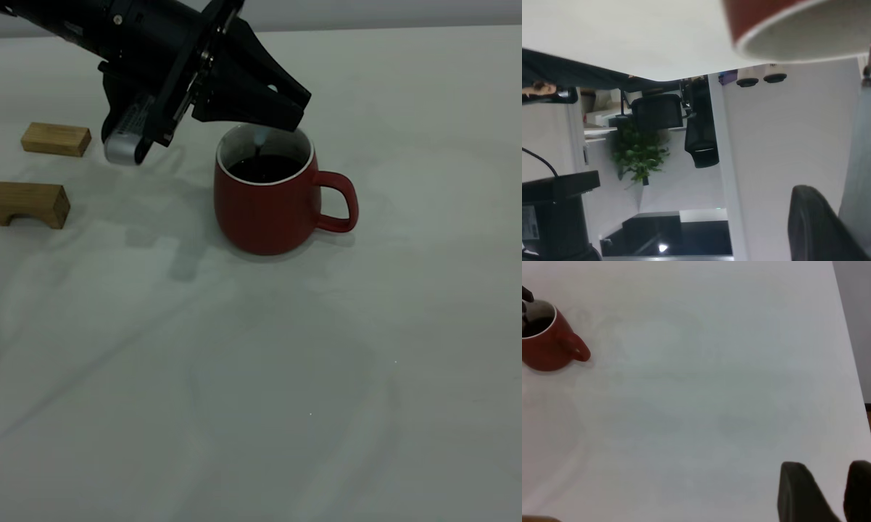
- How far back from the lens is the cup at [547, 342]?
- 507 millimeters
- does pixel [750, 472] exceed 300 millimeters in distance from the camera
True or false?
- True
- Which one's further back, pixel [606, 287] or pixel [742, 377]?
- Pixel [606, 287]
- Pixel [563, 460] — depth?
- 479 millimeters
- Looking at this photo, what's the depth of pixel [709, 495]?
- 459 millimeters
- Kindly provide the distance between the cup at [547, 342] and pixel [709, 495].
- 332 millimeters
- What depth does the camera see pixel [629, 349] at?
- 575 millimeters
